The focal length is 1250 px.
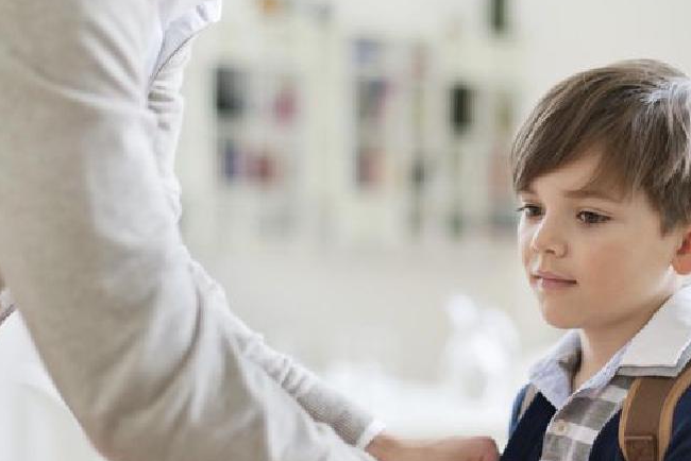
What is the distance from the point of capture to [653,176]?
4.38 feet

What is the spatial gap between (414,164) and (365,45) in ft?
1.96

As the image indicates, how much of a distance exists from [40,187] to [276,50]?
182 inches

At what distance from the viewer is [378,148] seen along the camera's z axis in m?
5.72

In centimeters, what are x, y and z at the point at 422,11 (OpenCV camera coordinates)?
(37, -106, 599)

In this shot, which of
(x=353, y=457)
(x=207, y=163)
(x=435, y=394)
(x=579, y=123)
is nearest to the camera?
(x=353, y=457)

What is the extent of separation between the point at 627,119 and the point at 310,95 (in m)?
4.27

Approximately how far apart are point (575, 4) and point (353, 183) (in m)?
1.67

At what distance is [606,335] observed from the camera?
141 centimetres

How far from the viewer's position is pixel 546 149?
137 centimetres

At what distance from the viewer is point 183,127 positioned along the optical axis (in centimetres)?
526

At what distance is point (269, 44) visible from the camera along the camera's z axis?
5479mm

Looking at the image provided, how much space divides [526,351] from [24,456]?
97.7 inches

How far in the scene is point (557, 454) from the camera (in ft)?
4.43

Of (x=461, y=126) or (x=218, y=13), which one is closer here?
(x=218, y=13)

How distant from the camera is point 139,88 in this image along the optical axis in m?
1.01

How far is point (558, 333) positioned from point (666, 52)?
6.01 feet

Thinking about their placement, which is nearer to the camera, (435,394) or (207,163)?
(435,394)

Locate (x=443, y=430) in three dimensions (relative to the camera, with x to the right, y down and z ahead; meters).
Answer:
(0.29, 0.59, 3.68)

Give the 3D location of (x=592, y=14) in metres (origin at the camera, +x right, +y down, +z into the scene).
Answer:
(1.29, -1.13, 6.45)

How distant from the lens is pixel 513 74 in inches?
238

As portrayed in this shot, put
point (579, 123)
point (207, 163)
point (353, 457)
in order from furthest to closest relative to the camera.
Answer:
1. point (207, 163)
2. point (579, 123)
3. point (353, 457)

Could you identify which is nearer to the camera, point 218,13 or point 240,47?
point 218,13
